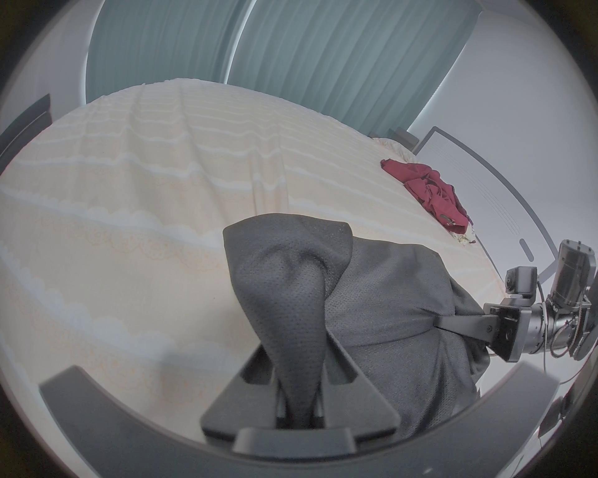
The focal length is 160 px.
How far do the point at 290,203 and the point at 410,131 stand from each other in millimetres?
1975

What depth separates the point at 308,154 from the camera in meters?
0.285

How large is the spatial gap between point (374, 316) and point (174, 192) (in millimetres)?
207

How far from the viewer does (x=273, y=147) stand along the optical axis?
24.6 centimetres

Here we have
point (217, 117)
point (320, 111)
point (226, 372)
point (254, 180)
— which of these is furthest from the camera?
point (320, 111)

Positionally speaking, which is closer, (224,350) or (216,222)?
(224,350)

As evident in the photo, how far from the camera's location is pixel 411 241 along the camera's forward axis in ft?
0.779

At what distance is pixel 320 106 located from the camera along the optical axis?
1142 mm

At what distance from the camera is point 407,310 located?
0.451 feet

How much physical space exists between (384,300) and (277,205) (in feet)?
0.458

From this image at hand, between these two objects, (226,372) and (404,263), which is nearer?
(226,372)

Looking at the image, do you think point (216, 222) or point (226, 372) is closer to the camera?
point (226, 372)

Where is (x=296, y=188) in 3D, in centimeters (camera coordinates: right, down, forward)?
(-0.3, -6.1, 19.2)

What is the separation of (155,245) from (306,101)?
1542mm

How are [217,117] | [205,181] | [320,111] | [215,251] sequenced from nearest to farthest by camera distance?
[215,251] → [205,181] → [217,117] → [320,111]

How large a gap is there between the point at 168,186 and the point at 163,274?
0.088m

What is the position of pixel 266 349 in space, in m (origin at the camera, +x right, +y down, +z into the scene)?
(-0.017, 0.058, 0.074)

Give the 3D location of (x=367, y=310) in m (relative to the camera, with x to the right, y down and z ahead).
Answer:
(0.058, 0.061, 0.124)

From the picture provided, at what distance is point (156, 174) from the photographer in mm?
121

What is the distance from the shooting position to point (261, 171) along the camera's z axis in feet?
0.615

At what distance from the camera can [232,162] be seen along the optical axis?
0.178m

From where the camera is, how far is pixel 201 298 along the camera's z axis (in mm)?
83

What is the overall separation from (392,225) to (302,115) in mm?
631
